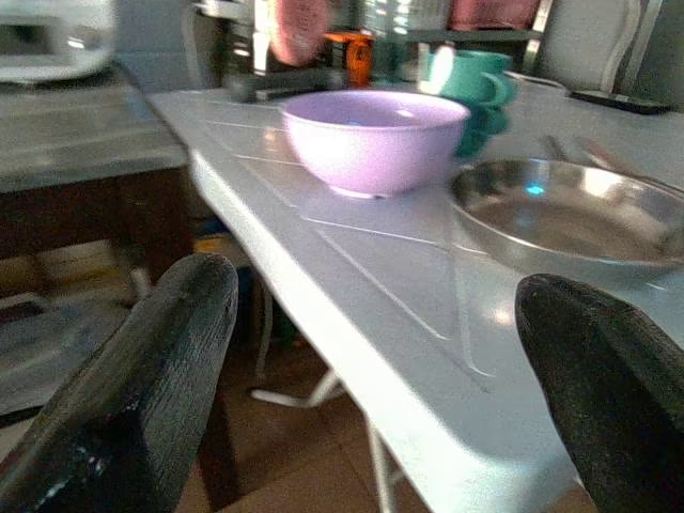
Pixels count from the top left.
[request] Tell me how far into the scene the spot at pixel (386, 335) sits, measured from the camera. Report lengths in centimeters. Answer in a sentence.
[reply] The camera is 20.3 cm from the spot at pixel (386, 335).
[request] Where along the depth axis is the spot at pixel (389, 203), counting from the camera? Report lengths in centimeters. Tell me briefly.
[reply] Roughly 33.3 cm from the viewpoint.
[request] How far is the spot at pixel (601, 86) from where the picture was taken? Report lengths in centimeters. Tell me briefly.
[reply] Looks like 95.5 cm.
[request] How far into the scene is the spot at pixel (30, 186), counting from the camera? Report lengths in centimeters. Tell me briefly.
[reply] Estimated at 38.3 cm.
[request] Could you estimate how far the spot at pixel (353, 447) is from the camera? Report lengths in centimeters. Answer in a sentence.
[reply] The depth is 93.3 cm.
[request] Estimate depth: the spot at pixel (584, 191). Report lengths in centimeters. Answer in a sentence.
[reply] I'd say 32.5 cm.
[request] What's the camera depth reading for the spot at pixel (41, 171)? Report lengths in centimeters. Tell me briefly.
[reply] Maybe 38.4 cm.
